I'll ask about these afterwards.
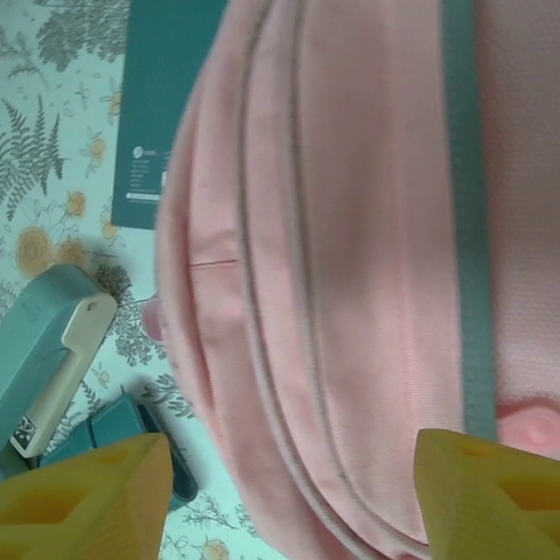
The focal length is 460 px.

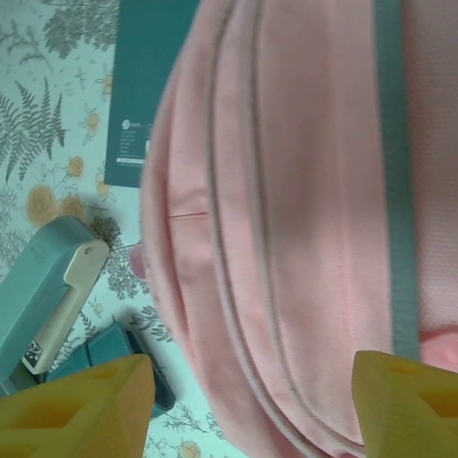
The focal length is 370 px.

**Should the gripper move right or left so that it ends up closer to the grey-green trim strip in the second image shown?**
right

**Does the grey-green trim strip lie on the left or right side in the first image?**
right

